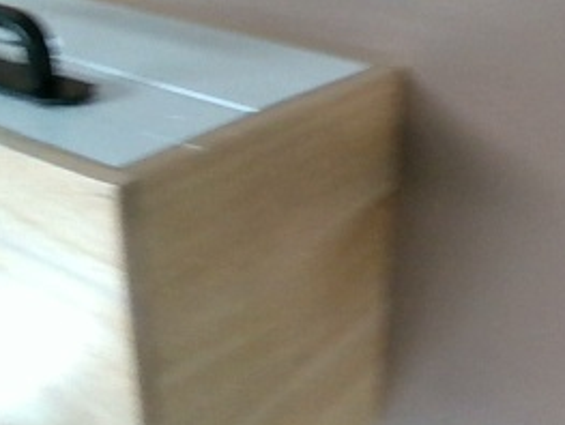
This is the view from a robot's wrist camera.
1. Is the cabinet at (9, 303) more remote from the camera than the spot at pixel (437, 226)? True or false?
false
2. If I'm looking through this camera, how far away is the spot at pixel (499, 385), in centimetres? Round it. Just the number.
49
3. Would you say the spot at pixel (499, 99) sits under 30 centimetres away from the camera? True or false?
false
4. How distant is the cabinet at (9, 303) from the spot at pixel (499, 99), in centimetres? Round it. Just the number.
25
